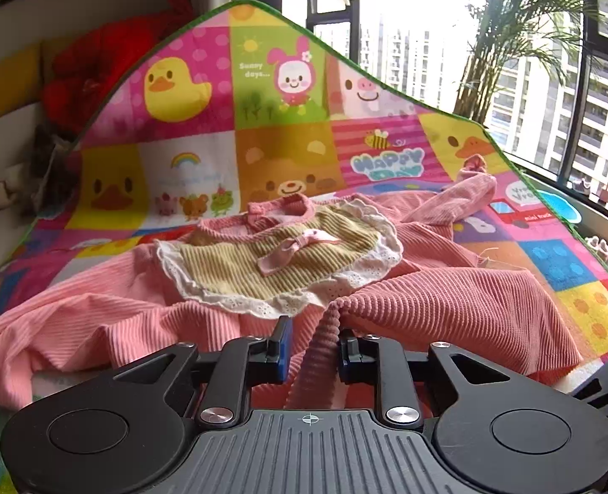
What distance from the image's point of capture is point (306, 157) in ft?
1.947

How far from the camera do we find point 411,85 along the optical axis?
2.355 metres

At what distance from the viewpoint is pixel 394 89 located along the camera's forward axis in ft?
2.006

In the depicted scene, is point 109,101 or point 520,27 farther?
point 520,27

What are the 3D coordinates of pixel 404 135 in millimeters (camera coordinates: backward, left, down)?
(-603, -208, -232)

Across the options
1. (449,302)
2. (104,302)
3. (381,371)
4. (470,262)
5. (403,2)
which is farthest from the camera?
(403,2)

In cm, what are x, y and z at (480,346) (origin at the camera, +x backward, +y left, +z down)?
(-13.6, -8.8, 5.0)

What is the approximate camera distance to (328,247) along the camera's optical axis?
0.275 meters

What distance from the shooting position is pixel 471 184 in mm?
375

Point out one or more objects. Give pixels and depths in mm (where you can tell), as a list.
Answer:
- red plush (110, 66): 689 mm
- plant (511, 53): 1255 mm
- colourful play mat (266, 155): 580 mm
- beige lace-trimmed bib (283, 260)

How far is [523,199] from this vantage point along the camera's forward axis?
447mm

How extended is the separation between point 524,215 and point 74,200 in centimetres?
88.0

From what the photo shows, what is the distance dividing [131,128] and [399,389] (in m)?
0.605

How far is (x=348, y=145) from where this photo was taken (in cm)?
60.0

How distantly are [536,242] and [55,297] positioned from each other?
1.815ft

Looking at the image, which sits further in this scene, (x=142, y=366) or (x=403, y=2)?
(x=403, y=2)

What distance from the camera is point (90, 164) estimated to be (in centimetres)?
55.4

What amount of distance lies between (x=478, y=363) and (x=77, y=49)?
1186 millimetres
